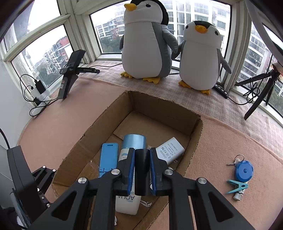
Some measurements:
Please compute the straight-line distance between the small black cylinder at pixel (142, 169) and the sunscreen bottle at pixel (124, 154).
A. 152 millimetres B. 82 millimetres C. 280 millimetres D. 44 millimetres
B

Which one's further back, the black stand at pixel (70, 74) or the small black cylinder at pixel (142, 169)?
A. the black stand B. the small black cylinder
A

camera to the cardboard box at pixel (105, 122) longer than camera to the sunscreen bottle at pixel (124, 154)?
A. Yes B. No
A

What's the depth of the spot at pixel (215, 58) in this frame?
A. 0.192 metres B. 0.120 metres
A

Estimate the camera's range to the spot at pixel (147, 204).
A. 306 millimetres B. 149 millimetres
B

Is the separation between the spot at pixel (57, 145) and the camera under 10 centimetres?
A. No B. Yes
A

